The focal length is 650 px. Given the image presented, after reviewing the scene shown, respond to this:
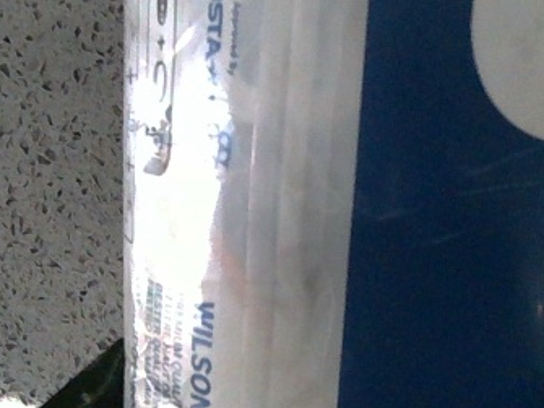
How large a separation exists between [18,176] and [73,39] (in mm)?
35

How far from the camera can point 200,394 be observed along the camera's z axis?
0.068 meters

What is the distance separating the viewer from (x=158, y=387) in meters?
0.072

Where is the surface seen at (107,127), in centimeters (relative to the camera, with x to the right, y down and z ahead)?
(-3.7, -1.7, 14.6)

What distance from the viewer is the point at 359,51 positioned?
0.059 metres

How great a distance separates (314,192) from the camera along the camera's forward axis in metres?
0.062

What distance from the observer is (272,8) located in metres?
0.061

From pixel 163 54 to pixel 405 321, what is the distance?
37 mm

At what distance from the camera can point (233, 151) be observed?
2.52 inches

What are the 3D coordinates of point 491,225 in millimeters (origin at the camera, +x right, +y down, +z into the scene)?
(21, 2, 60)

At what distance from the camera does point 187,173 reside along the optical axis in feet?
0.221

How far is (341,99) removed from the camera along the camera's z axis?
6.0 cm

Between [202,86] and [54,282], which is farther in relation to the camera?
[54,282]

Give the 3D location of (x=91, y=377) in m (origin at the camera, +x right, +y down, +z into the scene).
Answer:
(-0.024, 0.024, 0.088)

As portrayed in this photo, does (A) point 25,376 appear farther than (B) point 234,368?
Yes

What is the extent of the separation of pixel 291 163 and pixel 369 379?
0.073ft

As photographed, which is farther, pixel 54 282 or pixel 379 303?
pixel 54 282

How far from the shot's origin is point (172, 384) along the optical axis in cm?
7.1

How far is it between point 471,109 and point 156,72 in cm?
3.3
